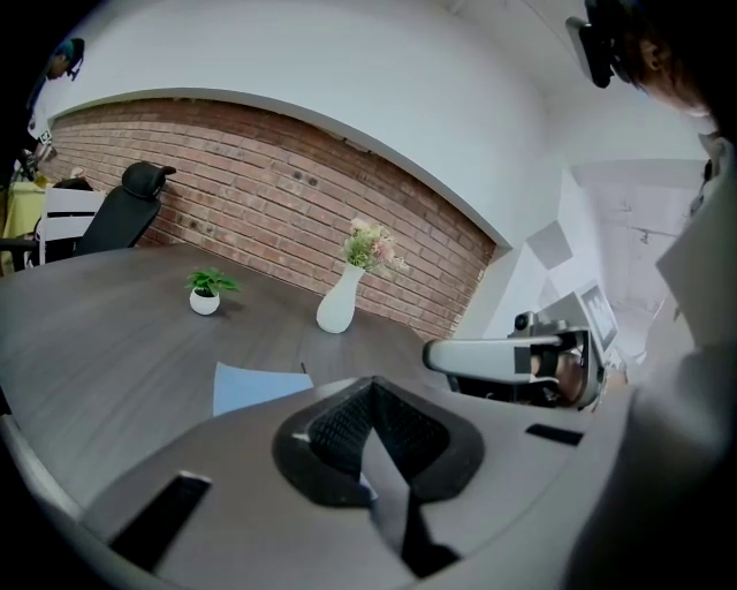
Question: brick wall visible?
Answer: yes

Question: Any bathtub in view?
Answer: no

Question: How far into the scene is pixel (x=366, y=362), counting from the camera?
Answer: 420 millimeters

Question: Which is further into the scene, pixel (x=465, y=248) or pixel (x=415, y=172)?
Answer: pixel (x=465, y=248)

